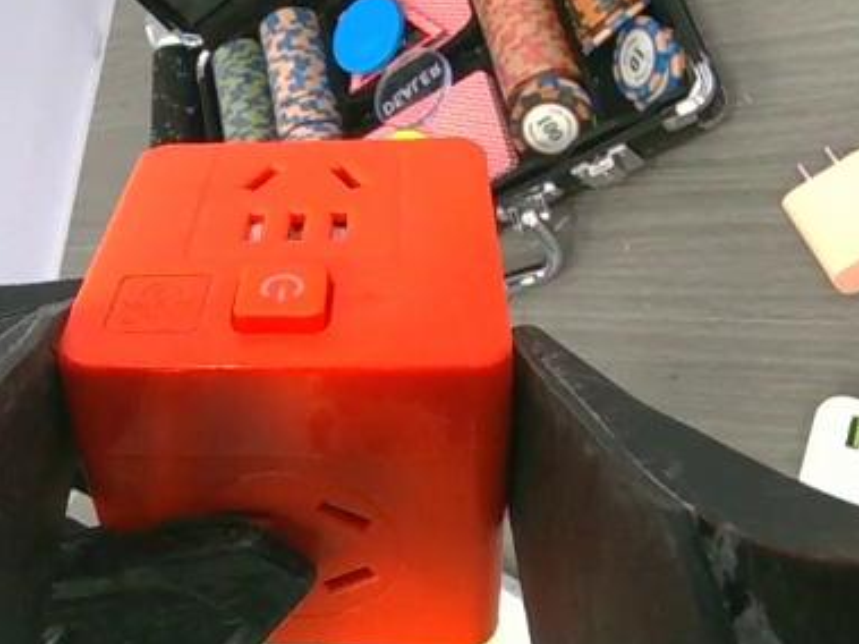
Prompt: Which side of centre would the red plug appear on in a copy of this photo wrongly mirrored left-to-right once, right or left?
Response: Right

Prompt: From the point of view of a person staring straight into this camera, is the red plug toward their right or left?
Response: Right

